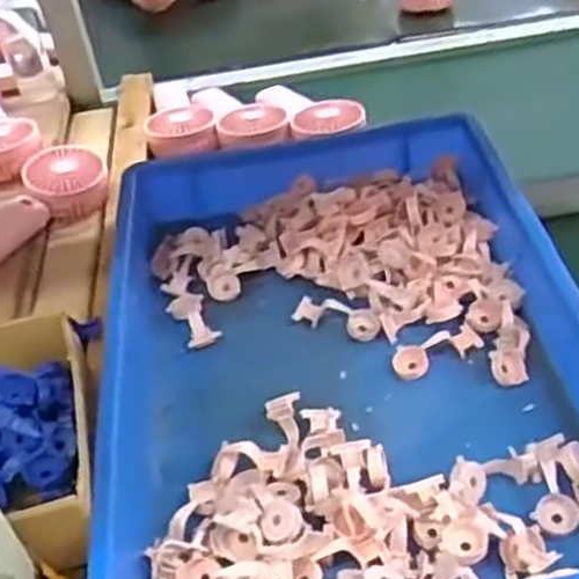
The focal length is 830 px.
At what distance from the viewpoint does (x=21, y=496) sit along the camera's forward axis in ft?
1.92

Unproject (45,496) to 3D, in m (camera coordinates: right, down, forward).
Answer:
(-0.171, 0.146, 0.584)

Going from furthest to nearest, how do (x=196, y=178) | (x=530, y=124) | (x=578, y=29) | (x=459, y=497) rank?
(x=530, y=124)
(x=578, y=29)
(x=196, y=178)
(x=459, y=497)

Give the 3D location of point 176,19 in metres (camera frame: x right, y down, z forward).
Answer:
(-0.179, -0.431, 1.378)

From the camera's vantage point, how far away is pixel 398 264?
75.8 cm

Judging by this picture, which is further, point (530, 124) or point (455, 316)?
point (530, 124)

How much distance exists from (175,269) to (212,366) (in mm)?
127

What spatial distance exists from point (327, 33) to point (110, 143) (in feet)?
1.45

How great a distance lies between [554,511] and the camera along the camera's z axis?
564 mm

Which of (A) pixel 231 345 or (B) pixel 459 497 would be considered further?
(A) pixel 231 345

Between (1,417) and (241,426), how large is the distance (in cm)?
18.4

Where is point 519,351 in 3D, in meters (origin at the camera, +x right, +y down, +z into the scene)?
(0.186, 0.050, 0.667)

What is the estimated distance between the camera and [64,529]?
540 millimetres

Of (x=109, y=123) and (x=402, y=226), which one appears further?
(x=109, y=123)

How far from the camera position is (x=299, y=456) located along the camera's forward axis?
603 mm

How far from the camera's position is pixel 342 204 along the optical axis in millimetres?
783

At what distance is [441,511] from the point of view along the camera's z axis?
551 millimetres

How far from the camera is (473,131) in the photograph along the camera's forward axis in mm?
825

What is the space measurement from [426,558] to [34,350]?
1.151ft

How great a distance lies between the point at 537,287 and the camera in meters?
0.67

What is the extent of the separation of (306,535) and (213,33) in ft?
3.31

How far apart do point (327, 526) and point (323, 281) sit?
0.892ft

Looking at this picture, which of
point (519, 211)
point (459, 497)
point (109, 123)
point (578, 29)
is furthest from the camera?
point (578, 29)
